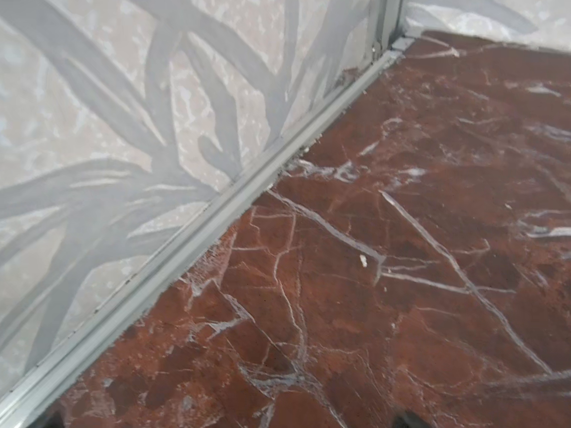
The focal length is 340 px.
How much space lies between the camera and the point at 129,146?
0.820ft

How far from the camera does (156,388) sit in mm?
189

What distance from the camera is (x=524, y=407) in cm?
18.3

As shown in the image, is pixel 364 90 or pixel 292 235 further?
pixel 364 90

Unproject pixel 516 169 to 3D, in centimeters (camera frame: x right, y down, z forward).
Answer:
(16.4, -2.8, 28.3)

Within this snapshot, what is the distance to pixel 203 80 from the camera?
0.287 meters

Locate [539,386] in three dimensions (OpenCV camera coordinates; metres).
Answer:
(0.126, 0.083, 0.189)

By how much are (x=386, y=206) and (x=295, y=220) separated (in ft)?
0.219

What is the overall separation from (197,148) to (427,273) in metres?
0.210

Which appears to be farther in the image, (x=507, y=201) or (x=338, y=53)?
(x=338, y=53)

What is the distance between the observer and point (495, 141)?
11.94 inches

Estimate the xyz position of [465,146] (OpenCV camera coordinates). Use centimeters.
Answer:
(13.8, -4.9, 30.3)

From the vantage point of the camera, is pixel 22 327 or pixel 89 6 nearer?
pixel 89 6

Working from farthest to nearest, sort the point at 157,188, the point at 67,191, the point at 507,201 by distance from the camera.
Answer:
the point at 157,188
the point at 507,201
the point at 67,191

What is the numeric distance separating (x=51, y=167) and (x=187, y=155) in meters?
0.118

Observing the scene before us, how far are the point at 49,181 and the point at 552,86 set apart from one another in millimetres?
411

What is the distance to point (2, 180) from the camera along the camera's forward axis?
7.30 inches

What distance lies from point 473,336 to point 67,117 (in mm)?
277

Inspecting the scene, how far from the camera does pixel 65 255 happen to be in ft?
0.775

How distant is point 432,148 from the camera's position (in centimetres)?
30.5

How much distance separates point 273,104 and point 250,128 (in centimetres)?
3.8

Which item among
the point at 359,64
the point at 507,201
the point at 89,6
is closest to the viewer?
the point at 89,6

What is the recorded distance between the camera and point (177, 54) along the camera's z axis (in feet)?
0.843
